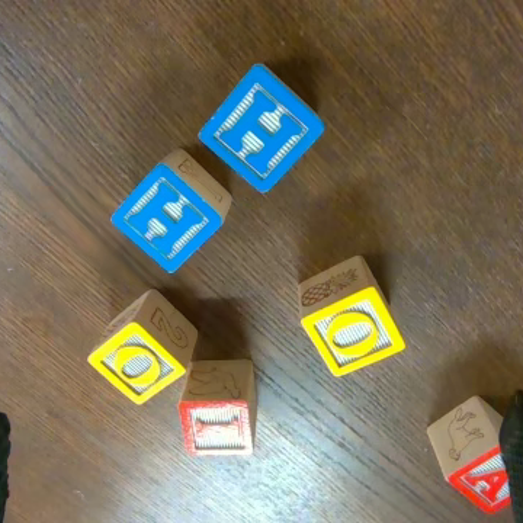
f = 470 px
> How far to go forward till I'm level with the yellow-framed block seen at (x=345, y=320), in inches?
3.1 in in the pointing direction.
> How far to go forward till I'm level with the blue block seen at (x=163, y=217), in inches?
3.3 in in the pointing direction.
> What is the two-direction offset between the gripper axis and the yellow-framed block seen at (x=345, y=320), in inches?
You'd move 1.6 in to the right and 1.0 in down.
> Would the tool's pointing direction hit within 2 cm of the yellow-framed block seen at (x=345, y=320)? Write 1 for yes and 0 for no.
0
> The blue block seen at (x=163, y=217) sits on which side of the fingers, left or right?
Going by the photo, left.
